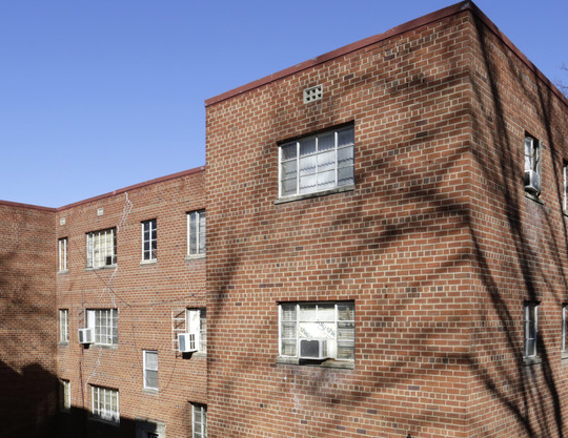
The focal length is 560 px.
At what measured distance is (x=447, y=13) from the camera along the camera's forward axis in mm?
8543

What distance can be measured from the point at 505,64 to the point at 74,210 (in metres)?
16.8

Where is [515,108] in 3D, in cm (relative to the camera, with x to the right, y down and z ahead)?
(401, -189, 973)

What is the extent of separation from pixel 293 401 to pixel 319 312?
5.34ft

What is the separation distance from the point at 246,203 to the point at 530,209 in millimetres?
5266

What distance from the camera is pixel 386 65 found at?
9.18 metres

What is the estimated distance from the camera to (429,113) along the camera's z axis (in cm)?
857

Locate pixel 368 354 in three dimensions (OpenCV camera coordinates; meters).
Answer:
(1.35, 2.16, 8.69)

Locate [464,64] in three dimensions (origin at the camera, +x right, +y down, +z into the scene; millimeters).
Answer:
(2630, -2233, 8290)

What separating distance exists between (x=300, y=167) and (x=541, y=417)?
6561 mm

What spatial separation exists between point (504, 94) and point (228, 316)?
6384 millimetres

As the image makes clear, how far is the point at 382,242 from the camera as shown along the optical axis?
8.79m

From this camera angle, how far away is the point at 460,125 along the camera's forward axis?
26.9 ft

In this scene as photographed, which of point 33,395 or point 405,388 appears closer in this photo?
point 405,388

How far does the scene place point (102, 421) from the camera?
750 inches

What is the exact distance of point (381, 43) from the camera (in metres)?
9.29

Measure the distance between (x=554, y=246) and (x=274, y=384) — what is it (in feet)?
20.6

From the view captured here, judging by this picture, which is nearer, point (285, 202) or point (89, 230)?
point (285, 202)

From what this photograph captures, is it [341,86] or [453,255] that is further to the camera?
[341,86]

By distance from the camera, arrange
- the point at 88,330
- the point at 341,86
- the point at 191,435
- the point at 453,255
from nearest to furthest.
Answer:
1. the point at 453,255
2. the point at 341,86
3. the point at 191,435
4. the point at 88,330

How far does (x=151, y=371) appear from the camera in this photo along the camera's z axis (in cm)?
1765

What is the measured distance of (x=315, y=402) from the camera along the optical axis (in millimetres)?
9244

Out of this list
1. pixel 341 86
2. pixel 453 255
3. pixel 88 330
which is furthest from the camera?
pixel 88 330
